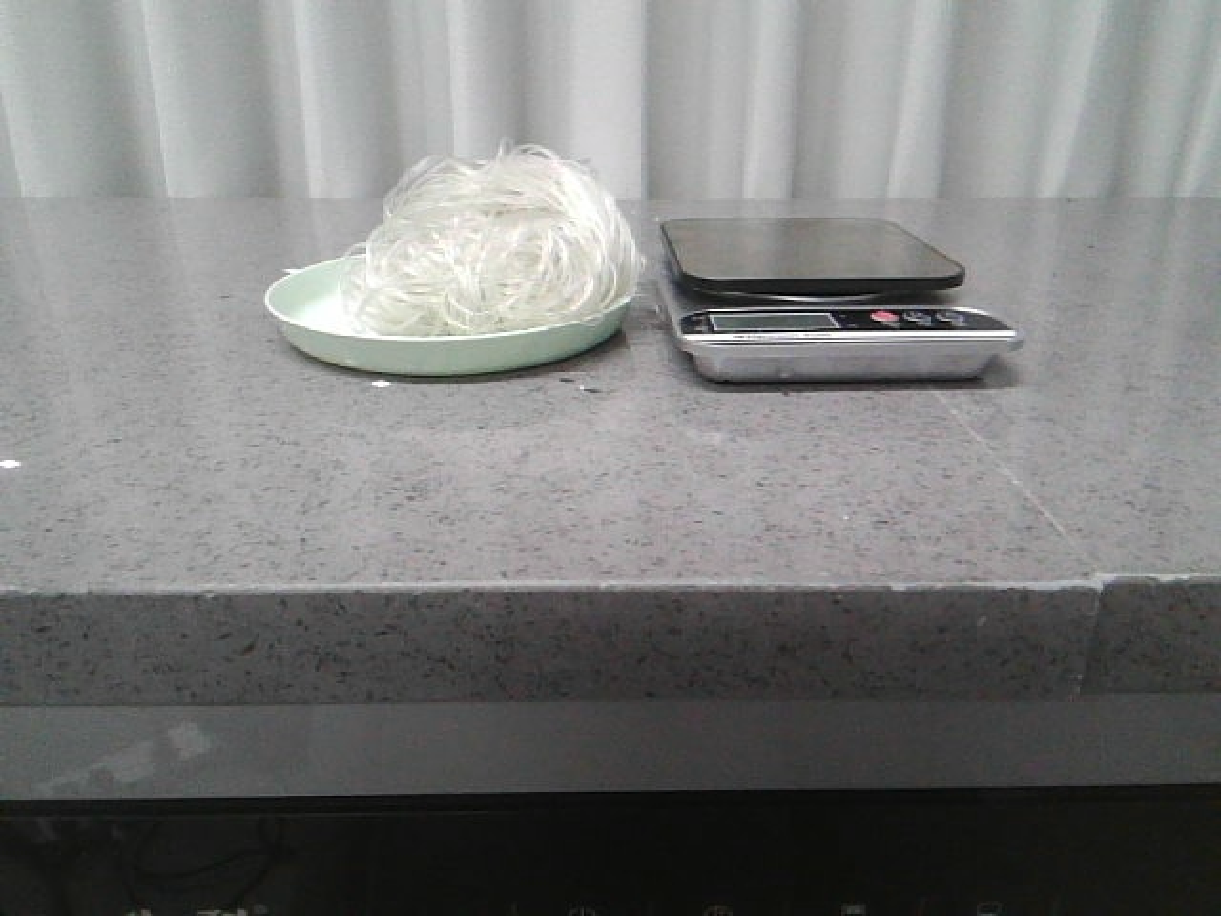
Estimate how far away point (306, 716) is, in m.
0.297
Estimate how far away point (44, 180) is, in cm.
84.4
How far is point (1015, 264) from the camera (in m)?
0.904
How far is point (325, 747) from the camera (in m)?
0.301
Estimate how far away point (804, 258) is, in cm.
90.1
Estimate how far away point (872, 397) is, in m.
0.395
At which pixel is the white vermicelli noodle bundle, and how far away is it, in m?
(514, 237), 0.414 m
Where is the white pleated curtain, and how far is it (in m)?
(102, 100), 0.865 m
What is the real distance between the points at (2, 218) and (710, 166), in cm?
71.2
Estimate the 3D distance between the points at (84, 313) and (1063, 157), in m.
0.912
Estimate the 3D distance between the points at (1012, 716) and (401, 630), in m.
0.194
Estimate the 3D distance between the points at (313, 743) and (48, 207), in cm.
76.0
